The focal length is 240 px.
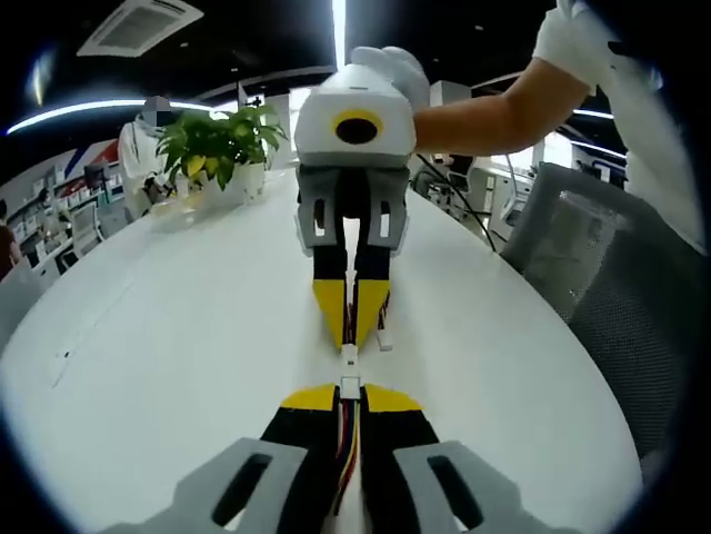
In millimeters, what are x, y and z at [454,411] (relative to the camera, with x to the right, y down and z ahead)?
(62, 82, 116)

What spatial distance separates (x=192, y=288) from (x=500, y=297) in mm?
350

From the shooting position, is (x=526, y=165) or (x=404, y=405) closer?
(x=404, y=405)

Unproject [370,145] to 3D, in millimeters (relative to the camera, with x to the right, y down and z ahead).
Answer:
(11, -80, 127)

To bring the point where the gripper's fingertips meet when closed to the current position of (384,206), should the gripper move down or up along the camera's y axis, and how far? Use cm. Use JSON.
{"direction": "up", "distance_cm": 10.0}

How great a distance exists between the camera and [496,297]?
212mm

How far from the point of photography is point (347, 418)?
104mm

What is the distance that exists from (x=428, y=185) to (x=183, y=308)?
360.5 centimetres

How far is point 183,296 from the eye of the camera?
0.22 meters

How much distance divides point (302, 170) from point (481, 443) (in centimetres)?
21.1

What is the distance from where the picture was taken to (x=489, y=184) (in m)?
3.04

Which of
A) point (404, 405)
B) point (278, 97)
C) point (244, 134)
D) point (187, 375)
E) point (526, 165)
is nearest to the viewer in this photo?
point (404, 405)

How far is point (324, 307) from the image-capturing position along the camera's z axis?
0.15 metres

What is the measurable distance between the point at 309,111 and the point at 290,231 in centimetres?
28.6

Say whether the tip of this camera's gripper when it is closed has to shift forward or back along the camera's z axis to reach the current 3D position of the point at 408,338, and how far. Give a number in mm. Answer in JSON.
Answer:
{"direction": "forward", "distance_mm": 49}

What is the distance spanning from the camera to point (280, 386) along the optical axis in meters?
0.14

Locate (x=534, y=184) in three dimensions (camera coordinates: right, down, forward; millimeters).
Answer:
(267, -135, 245)

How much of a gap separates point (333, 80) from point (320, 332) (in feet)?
0.58

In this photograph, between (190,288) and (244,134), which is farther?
(244,134)

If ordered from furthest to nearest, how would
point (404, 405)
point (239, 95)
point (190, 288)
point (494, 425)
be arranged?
1. point (239, 95)
2. point (190, 288)
3. point (494, 425)
4. point (404, 405)

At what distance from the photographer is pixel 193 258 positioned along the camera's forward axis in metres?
0.31

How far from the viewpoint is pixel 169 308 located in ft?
0.66

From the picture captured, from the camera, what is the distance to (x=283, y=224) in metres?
0.42

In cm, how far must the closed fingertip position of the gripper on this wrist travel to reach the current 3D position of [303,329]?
7.0

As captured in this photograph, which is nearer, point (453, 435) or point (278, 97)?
point (453, 435)

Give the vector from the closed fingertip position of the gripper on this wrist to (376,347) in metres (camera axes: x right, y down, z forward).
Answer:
(0.020, 0.002, 0.042)

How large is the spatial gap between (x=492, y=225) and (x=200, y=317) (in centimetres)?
308.8
